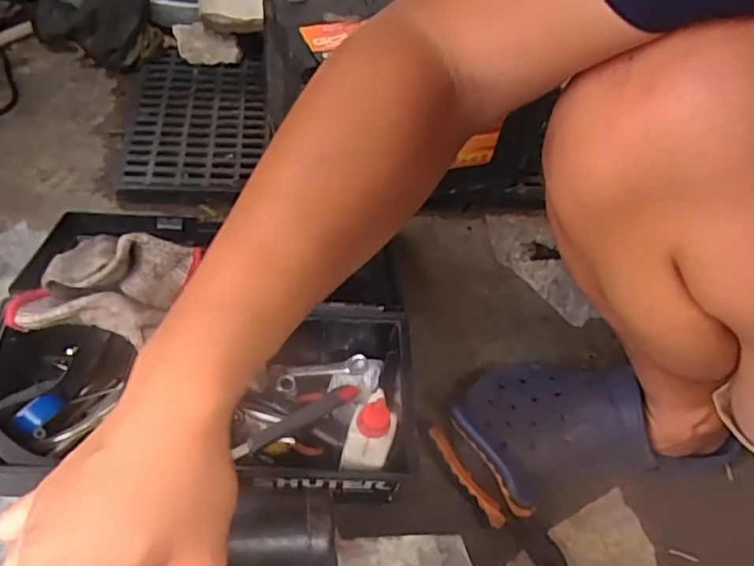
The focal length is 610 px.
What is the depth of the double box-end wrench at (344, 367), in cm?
62.2
